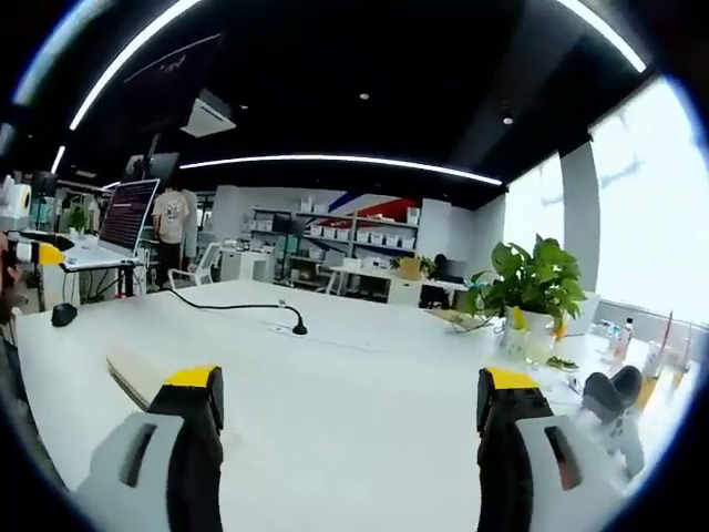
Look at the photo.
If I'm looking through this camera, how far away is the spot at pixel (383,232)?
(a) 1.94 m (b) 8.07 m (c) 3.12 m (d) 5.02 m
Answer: d
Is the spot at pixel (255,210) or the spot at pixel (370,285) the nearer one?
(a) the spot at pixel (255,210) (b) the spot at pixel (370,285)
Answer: b
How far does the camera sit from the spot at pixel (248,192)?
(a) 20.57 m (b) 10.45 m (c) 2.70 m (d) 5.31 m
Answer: d
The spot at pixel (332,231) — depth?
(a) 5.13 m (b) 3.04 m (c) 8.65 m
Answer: a
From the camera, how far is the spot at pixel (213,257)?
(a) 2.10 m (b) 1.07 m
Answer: a
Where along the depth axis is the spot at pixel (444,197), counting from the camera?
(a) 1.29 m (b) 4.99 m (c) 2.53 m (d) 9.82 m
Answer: b
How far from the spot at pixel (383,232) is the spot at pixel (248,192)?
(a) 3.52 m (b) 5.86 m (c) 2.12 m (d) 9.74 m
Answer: a
